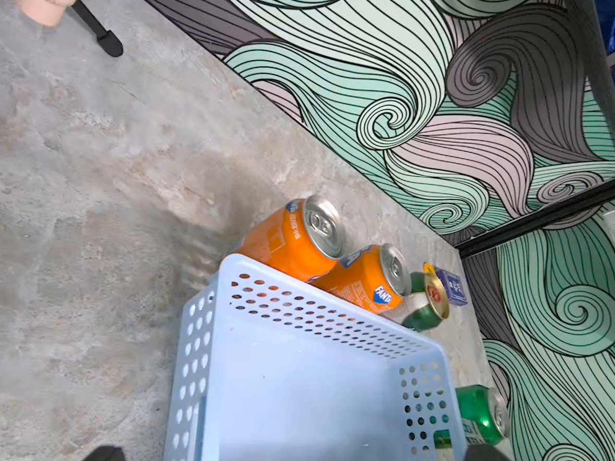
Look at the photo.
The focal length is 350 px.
The z-distance from the camera to the spot at pixel (244, 296) is 291 millimetres.
The z-distance from the camera to the spot at pixel (68, 410) is 206 millimetres.
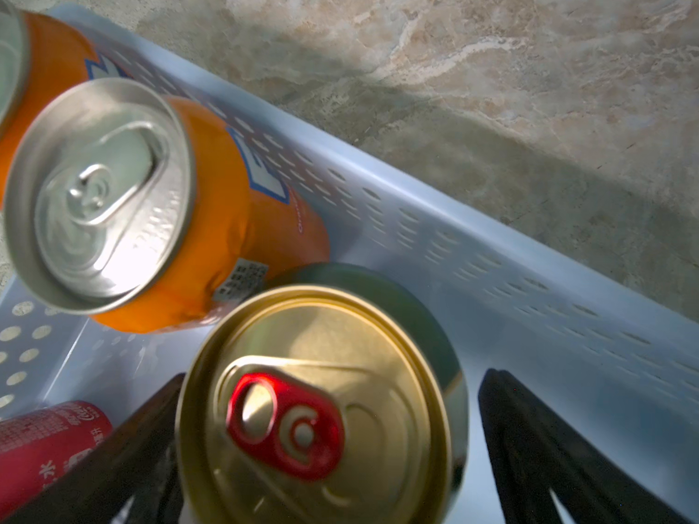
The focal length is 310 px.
The z-distance from the camera to the spot at pixel (328, 414) is 69 millimetres.
The z-distance from the camera to the spot at pixel (262, 27) is 223 millimetres.
